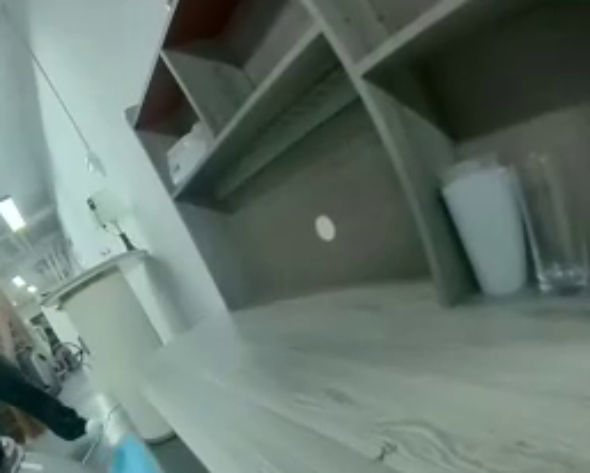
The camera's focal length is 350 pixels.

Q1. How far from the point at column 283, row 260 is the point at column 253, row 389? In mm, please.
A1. 500 mm

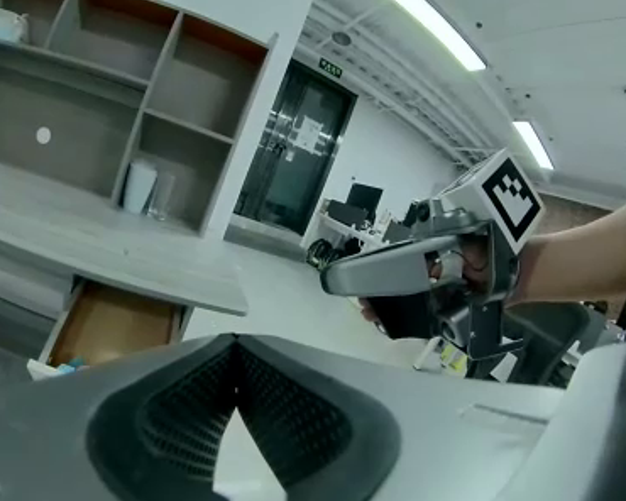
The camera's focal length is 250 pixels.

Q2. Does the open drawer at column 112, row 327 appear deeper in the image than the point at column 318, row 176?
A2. No

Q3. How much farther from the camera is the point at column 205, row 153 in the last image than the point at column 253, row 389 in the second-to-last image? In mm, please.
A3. 288 mm

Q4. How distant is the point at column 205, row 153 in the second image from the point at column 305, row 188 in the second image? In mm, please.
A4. 3162 mm

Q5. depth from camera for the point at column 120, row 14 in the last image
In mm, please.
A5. 394 mm

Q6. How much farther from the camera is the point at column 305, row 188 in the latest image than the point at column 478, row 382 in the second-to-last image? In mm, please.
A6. 3504 mm

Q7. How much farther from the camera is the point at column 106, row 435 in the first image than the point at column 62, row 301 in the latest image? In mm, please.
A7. 1108 mm

